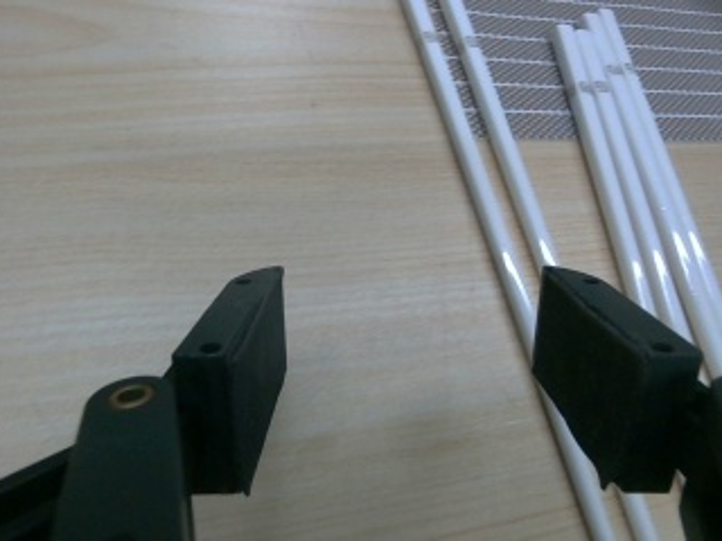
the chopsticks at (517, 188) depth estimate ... 15.6 cm
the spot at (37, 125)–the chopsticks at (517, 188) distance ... 14.4 cm
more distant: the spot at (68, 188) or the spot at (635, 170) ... the spot at (635, 170)
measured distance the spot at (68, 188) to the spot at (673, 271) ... 18.5 cm
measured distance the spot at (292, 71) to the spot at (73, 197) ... 8.0 cm
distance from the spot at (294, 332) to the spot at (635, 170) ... 13.0 cm
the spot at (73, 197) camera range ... 13.3 cm
